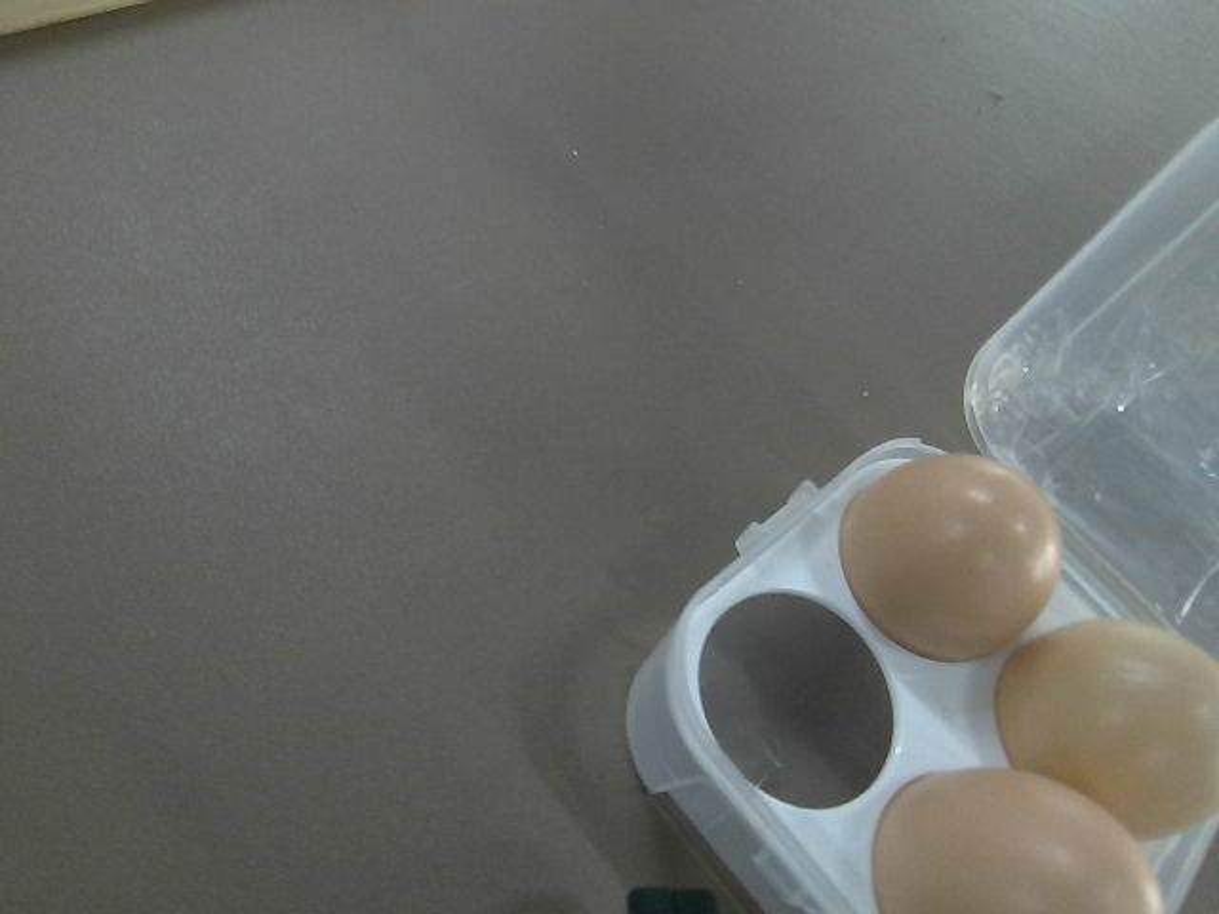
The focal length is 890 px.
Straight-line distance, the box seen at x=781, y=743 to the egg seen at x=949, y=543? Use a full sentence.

The estimated distance from the egg seen at x=949, y=543 to the box seen at x=781, y=743 is 60 mm.

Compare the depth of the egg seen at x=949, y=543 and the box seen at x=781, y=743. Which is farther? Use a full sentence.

Between the egg seen at x=949, y=543 and the box seen at x=781, y=743, the greater distance from the camera belongs to the box.

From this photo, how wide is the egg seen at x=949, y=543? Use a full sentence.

The egg seen at x=949, y=543 is roughly 41 mm across.

